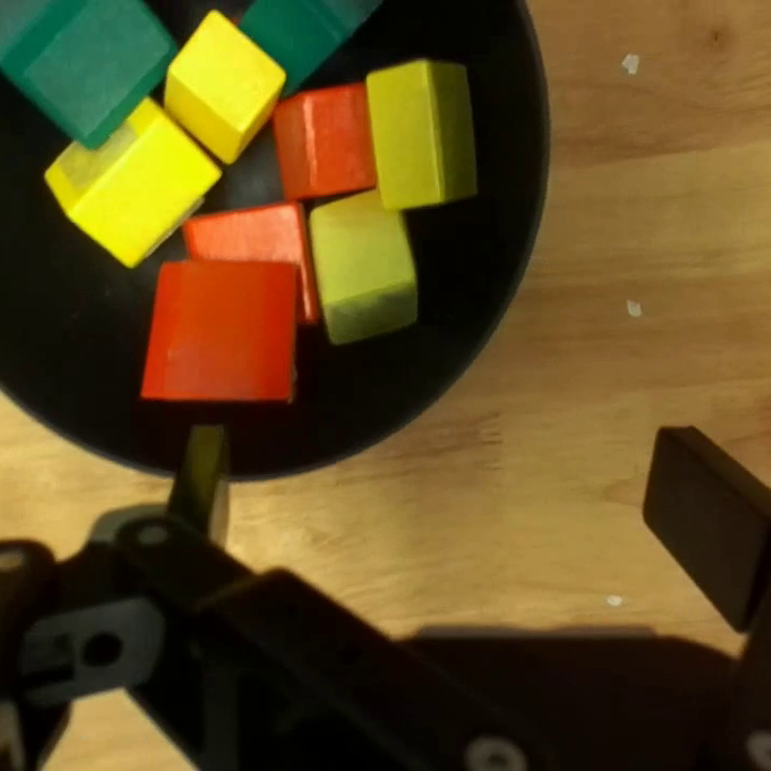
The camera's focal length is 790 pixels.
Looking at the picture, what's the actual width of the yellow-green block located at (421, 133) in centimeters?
2.9 cm
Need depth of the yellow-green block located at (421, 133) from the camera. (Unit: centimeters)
21.0 cm
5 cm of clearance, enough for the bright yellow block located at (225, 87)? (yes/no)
yes
